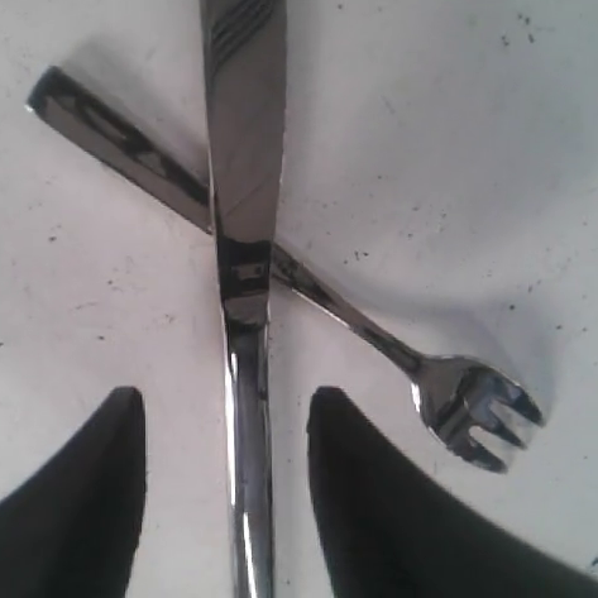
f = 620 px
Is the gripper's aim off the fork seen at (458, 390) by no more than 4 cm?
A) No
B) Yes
A
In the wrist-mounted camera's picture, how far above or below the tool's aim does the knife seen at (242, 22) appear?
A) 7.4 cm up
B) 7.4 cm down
A
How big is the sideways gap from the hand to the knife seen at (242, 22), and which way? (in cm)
0.3 cm right
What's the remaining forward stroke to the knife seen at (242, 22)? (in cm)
3.1 cm
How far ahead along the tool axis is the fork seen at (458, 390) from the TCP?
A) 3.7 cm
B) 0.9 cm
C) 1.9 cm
A
